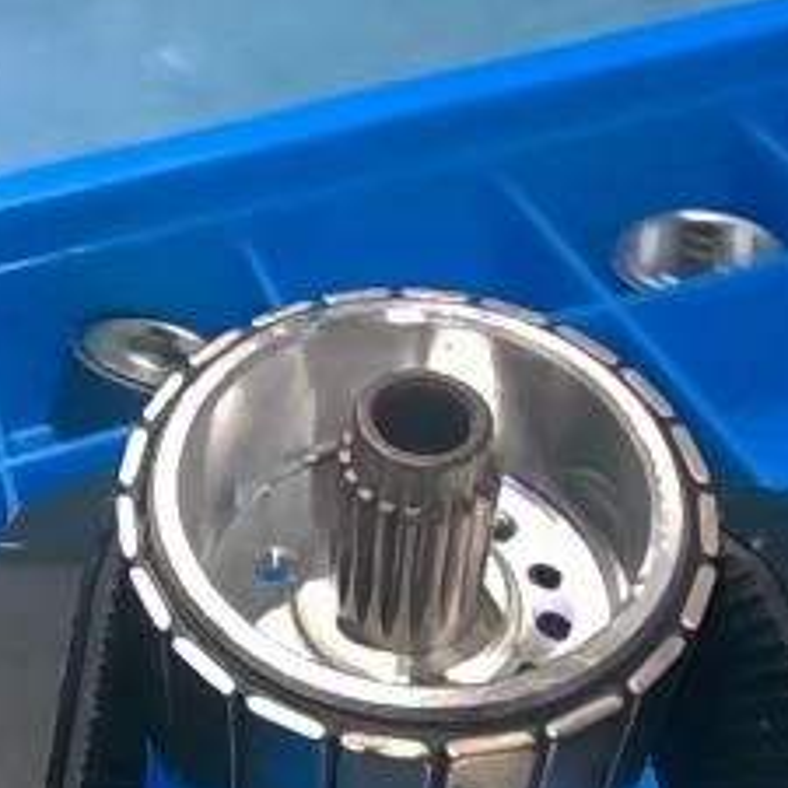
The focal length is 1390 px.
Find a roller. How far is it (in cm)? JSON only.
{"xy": [418, 548], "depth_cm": 7.8}
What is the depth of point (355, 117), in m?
0.237
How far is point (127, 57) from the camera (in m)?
0.426
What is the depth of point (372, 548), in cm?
8.0
